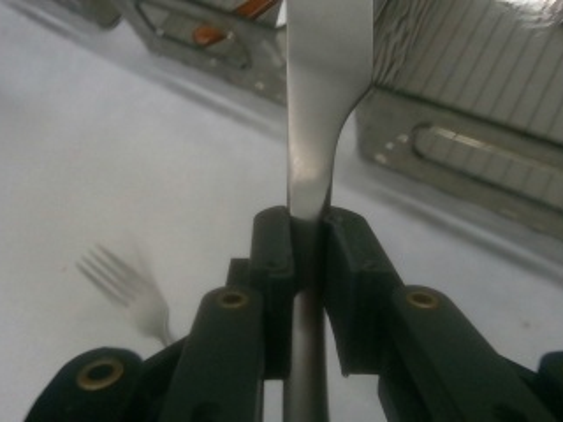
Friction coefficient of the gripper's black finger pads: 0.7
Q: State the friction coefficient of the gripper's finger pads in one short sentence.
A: The friction coefficient of the finger pads is 0.7.
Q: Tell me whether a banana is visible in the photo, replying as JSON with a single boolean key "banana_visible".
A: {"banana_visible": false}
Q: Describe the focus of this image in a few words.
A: Soft and slightly blurry
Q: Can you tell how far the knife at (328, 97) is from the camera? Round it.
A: roughly 8 centimetres
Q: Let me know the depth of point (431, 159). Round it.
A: roughly 19 centimetres
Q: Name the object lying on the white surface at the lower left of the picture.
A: A metal fork
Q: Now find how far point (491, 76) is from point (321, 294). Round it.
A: roughly 21 centimetres
